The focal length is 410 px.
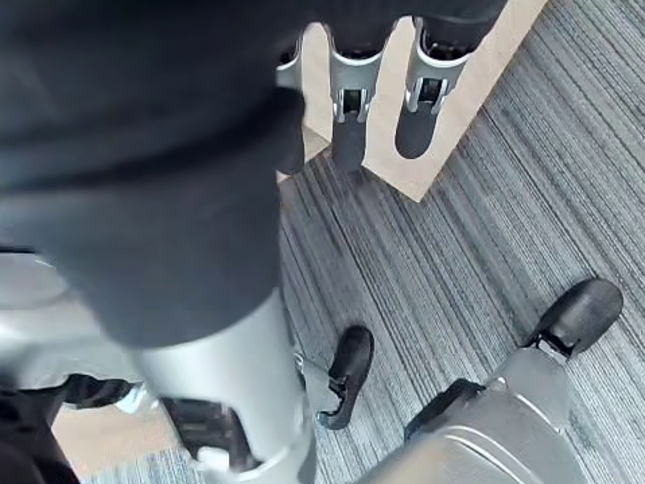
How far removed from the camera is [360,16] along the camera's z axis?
0.06 meters

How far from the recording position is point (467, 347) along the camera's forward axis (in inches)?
26.24

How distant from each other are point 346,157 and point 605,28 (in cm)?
62.6

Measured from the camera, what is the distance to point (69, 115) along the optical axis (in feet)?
0.20

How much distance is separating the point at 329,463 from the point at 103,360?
2.132 feet

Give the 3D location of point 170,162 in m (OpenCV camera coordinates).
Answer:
(-0.027, -0.014, 0.073)

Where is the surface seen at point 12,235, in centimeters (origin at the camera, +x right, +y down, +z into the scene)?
(-6.2, -0.1, 7.9)

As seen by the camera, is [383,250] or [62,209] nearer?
[62,209]

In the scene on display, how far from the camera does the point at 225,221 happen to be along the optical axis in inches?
3.38

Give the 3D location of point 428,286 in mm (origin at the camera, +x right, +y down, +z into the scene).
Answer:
(182, 77, 708)

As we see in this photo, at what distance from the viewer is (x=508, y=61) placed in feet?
2.22

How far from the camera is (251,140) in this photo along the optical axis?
78 mm

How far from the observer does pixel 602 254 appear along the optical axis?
1.931 feet

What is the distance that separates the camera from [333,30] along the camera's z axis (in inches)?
3.76

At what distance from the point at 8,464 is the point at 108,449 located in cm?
53.9

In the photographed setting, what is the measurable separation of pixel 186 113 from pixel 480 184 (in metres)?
0.68

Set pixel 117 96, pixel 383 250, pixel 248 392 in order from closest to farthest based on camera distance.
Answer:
pixel 117 96 < pixel 248 392 < pixel 383 250

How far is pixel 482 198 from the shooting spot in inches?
26.72

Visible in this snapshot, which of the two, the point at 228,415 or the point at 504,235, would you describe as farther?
the point at 504,235

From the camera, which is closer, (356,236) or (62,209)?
(62,209)

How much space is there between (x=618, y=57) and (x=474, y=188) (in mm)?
253

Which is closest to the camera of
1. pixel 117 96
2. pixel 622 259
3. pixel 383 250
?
pixel 117 96

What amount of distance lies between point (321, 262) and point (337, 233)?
67mm
